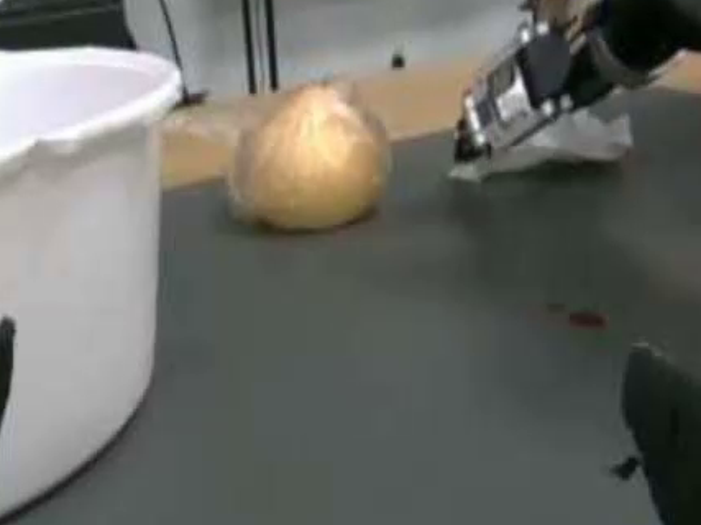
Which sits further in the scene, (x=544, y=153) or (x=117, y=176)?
(x=544, y=153)

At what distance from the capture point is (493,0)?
11.738 feet

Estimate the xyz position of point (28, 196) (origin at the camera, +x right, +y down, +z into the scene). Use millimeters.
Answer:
(-91, -14, 218)

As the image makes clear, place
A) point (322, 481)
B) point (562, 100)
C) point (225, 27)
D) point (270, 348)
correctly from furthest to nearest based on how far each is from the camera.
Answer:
point (225, 27), point (562, 100), point (270, 348), point (322, 481)

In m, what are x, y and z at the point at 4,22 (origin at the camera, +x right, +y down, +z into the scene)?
(-0.266, -0.139, 0.600)

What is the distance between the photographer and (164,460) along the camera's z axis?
27.2 centimetres

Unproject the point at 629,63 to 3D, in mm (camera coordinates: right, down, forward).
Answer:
(124, -66, 384)

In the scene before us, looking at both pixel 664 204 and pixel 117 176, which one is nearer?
pixel 117 176

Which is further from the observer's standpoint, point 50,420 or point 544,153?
point 544,153

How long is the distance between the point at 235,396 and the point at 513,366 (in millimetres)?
108

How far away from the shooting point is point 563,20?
0.419 metres

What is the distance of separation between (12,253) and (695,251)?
315 mm

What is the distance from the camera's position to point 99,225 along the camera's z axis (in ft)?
0.801

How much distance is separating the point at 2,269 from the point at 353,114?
27.4 cm

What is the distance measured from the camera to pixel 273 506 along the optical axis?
0.249m

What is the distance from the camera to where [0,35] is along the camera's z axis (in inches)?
23.57

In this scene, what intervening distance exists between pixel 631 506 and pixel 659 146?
336 millimetres

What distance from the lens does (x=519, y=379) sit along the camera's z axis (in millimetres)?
309

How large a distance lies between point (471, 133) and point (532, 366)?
189 millimetres

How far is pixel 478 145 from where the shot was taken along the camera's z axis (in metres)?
0.485

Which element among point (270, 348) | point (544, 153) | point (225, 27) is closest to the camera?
point (270, 348)

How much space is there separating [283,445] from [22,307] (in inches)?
3.83

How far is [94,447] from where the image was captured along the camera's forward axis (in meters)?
0.268
